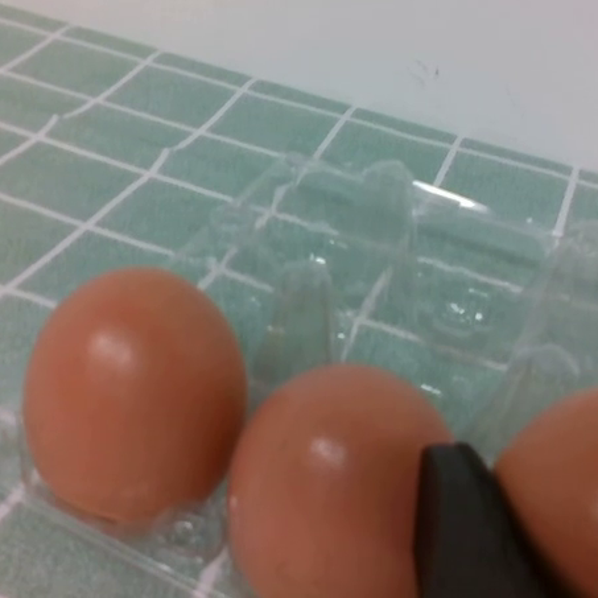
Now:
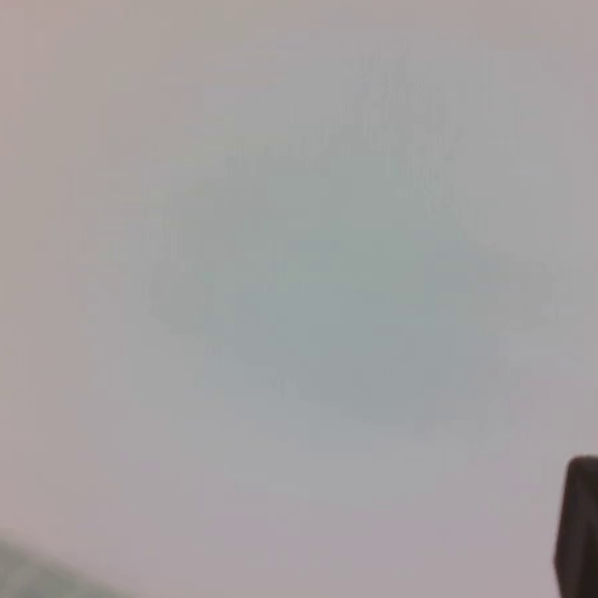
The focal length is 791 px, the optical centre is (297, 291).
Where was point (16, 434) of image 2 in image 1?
out of view
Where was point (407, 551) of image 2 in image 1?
out of view
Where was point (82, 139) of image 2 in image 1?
out of view
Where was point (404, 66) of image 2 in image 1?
out of view
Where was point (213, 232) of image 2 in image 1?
out of view
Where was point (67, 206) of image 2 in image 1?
out of view
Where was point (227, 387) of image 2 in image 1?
out of view
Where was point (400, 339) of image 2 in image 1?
out of view
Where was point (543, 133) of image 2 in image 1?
out of view
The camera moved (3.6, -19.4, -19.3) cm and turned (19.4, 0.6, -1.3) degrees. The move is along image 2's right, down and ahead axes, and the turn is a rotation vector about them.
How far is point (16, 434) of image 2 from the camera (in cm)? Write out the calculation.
Match in image 1: out of view, so can't triangulate
Estimated depth ≈ 53.3 cm
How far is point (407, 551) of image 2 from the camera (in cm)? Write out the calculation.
Match in image 1: out of view, so can't triangulate
Estimated depth ≈ 48.7 cm
